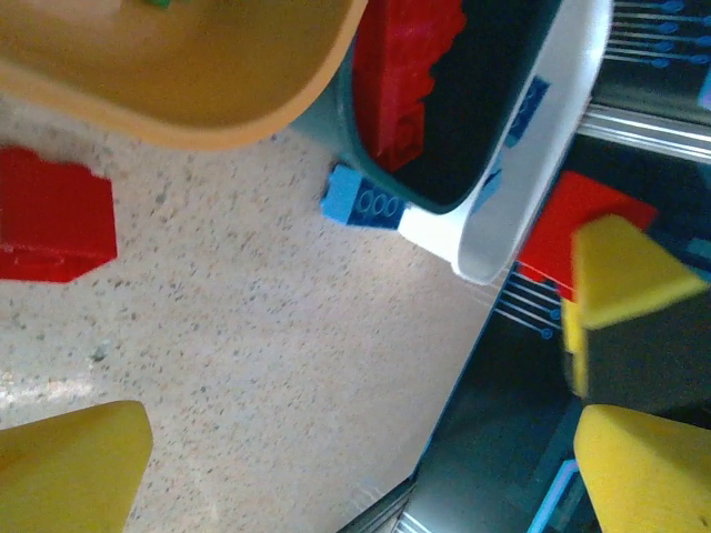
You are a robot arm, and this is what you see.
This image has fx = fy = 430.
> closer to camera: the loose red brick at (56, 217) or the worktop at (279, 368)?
the loose red brick
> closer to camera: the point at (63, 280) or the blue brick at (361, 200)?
the point at (63, 280)
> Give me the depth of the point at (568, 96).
39 cm.
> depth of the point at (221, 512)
About 31 cm from the camera.
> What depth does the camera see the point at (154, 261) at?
19 cm.
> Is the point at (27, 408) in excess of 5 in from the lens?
yep
